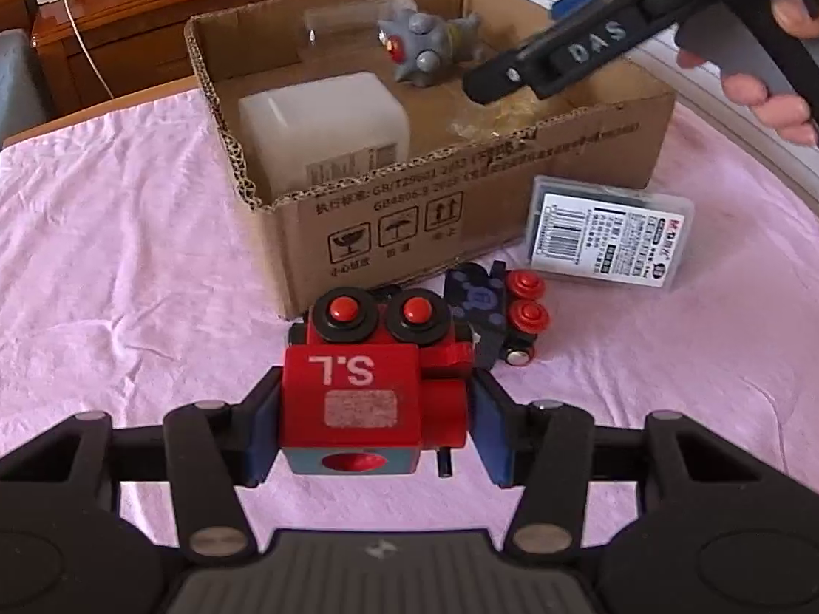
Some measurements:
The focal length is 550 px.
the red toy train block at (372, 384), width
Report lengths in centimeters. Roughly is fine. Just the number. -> 5
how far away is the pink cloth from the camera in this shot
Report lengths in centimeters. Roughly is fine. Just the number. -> 28
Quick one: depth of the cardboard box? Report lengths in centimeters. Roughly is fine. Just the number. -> 26
